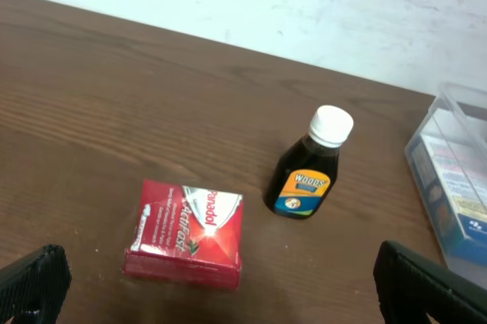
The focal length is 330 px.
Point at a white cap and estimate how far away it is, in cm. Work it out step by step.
Location: (332, 121)
Edges: (312, 117), (347, 135)
Apparent size = √((347 − 312)² + (135 − 117)²) = 39 px
Real size ≈ 2.9 cm
Depth = focal length × real size ÷ apparent size = 330 × 2.9 ÷ 39 = 24.5 cm
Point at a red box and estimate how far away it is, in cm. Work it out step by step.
Location: (184, 249)
Edges: (137, 227), (240, 241)
Apparent size = √((240 − 137)² + (241 − 227)²) = 104 px
Real size ≈ 7.7 cm
Depth = focal length × real size ÷ apparent size = 330 × 7.7 ÷ 104 = 24.4 cm
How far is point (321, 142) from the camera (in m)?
0.256
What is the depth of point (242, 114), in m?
0.432
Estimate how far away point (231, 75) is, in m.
0.509
